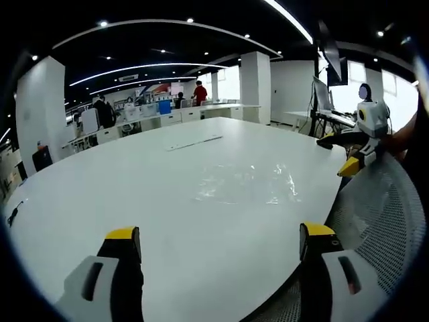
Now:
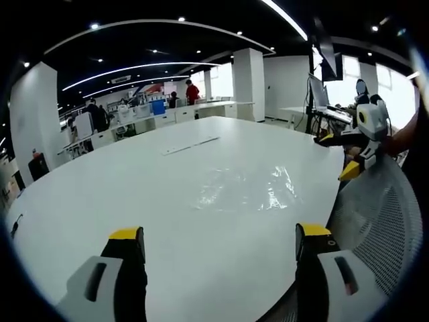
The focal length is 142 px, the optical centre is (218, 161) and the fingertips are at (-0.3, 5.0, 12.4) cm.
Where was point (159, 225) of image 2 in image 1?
[159, 220]
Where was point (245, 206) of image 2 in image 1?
[246, 202]
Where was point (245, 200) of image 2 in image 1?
[246, 196]
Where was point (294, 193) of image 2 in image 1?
[295, 191]
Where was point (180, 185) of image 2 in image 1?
[182, 178]
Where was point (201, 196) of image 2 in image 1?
[201, 189]
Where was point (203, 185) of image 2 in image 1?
[204, 179]
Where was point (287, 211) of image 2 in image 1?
[288, 209]
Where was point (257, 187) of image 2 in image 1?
[257, 183]
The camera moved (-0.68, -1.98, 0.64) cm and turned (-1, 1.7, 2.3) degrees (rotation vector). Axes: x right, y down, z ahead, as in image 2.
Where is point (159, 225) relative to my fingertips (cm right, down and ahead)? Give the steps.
In image 1: (159, 220)
Lens distortion: too large to triangulate
Estimated depth ~ 24.9 cm
Right of the camera ~ -11.8 cm
Down from the camera ~ 12.8 cm
Offset = (right, down, depth) - fingertips = (-11.8, 12.8, 24.9) - (-0.3, 5.0, 12.4) = (-11.5, 7.8, 12.5) cm
Between the fingers? no
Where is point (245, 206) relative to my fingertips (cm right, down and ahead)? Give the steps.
In image 1: (246, 202)
Lens distortion: small
With the camera's turn undone = (246, 202) rotated by (1, -1.7, -2.3) degrees = (243, 198)
Shift in y = 198 - 206 = -8 px, too small to triangulate
Estimated depth ~ 29.0 cm
Right of the camera ~ 5.9 cm
Down from the camera ~ 9.6 cm
Offset = (right, down, depth) - fingertips = (5.9, 9.6, 29.0) - (-0.3, 5.0, 12.4) = (6.2, 4.6, 16.6) cm
Between the fingers? no
